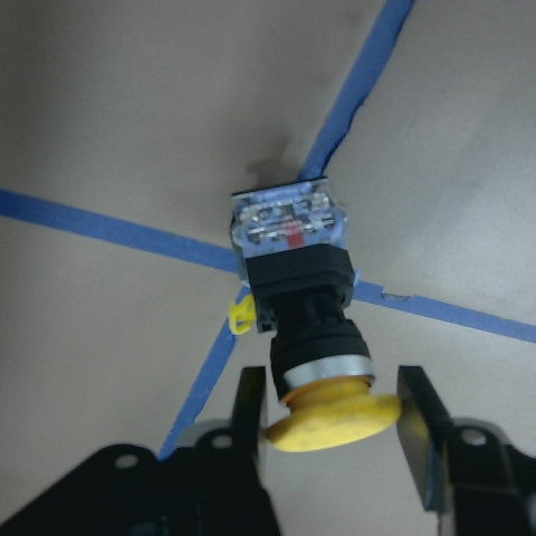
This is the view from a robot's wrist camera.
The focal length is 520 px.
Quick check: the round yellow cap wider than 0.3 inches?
yes
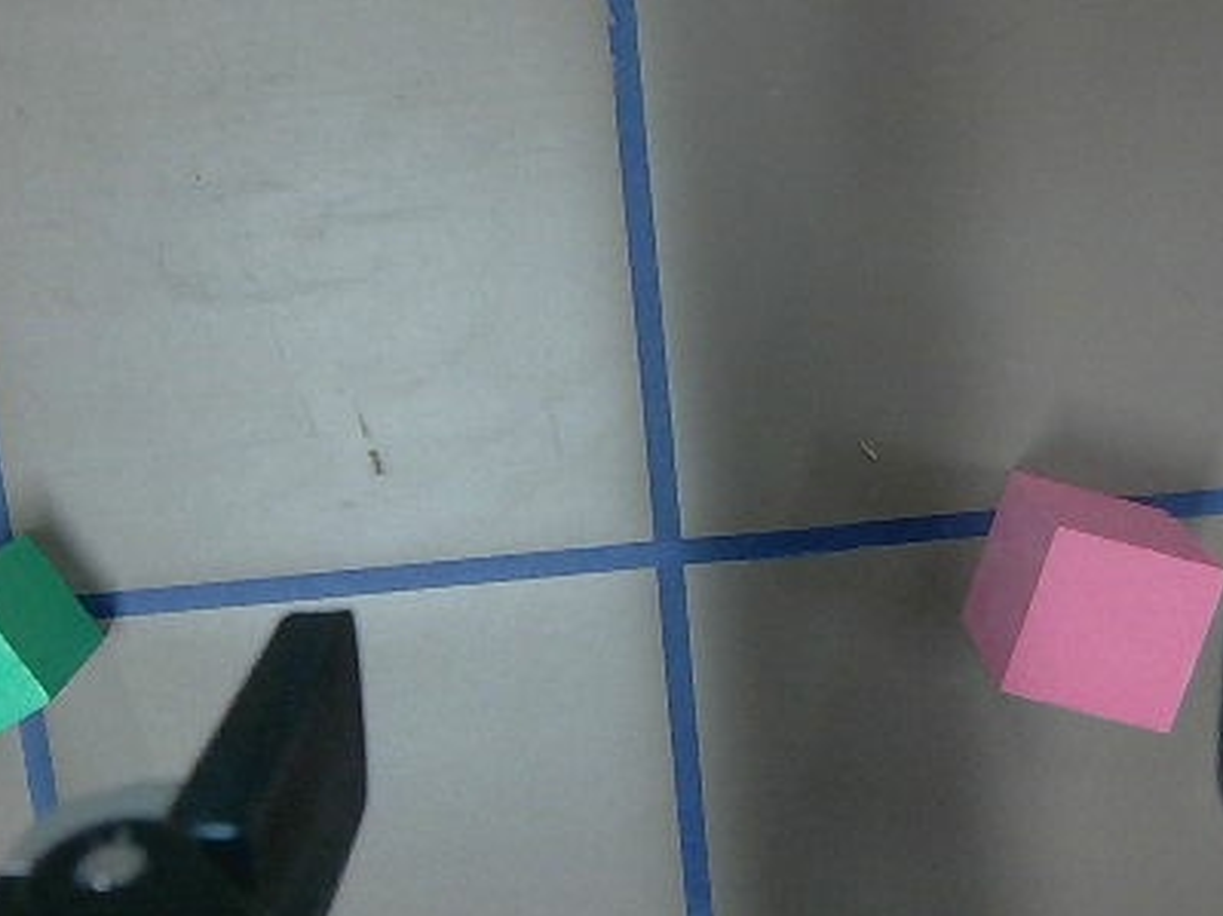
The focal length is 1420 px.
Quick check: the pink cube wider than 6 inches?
no
